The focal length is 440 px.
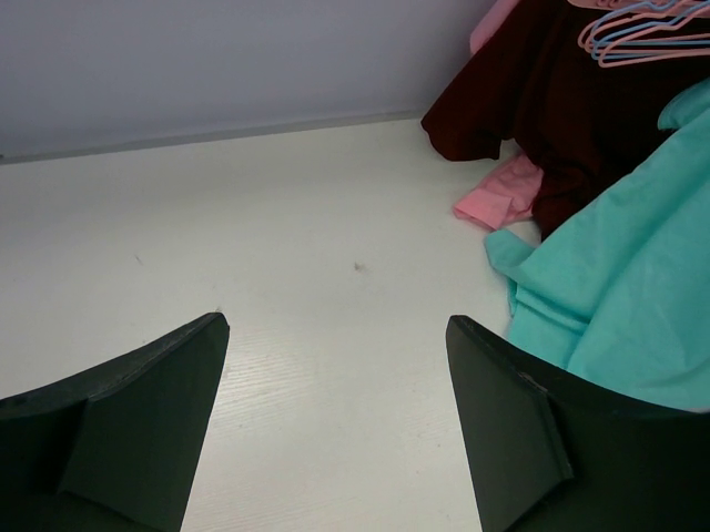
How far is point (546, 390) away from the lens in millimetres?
80

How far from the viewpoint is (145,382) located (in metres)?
0.09

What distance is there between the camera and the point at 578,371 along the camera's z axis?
0.55 m

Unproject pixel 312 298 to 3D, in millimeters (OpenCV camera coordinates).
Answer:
(-51, 34, 573)

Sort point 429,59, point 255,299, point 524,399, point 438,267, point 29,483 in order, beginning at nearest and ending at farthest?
point 29,483 < point 524,399 < point 255,299 < point 438,267 < point 429,59

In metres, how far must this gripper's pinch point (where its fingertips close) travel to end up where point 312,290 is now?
0.43

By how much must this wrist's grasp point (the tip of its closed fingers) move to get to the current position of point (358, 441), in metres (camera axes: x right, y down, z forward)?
(0.015, 0.178, 0.349)

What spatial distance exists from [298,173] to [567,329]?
17.42 inches

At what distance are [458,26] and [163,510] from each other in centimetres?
70.9

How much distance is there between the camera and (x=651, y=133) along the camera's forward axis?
2.089ft

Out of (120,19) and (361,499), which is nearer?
(361,499)

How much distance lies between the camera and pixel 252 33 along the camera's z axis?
0.57 m

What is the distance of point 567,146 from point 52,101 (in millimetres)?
720

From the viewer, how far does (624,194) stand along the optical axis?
1.723 feet

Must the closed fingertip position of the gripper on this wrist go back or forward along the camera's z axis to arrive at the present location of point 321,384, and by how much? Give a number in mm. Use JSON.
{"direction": "forward", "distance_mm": 374}

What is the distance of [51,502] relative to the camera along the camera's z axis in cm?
6.7

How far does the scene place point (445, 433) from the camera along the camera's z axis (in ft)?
1.68

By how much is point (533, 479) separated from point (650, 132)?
2.415 ft

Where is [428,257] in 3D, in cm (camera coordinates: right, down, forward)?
(11.1, -2.1, 61.9)

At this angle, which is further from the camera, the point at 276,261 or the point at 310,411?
the point at 276,261

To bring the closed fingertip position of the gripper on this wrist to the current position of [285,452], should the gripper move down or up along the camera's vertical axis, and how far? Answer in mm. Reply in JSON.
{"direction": "down", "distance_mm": 185}

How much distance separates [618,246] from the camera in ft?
1.76

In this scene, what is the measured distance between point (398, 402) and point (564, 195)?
383 millimetres

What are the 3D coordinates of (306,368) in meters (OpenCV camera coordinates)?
(-0.054, 0.117, 0.531)

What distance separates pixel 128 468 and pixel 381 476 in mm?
450

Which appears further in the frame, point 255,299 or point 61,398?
point 255,299

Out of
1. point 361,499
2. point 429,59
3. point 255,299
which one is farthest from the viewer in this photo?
point 429,59
